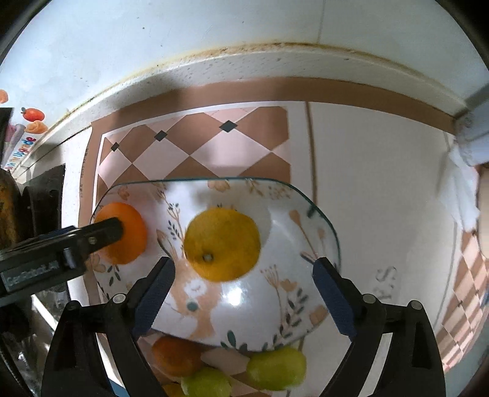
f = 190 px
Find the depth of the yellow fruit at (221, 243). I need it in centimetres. 11 cm
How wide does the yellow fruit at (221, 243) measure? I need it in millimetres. 52 mm
